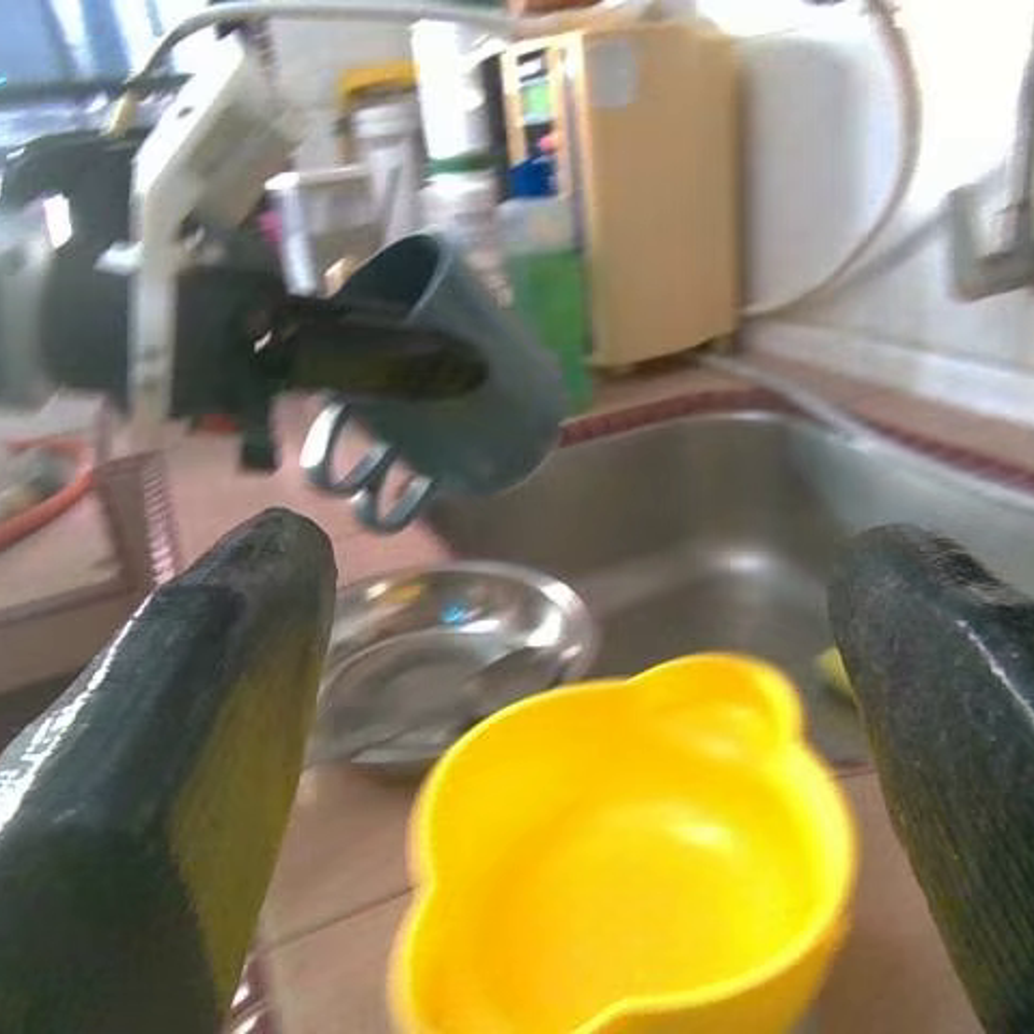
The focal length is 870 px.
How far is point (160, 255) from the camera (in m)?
0.252
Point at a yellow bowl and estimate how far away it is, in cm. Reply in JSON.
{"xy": [632, 849], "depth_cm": 25.9}
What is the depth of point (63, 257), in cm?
25.5
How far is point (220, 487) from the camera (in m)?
0.660
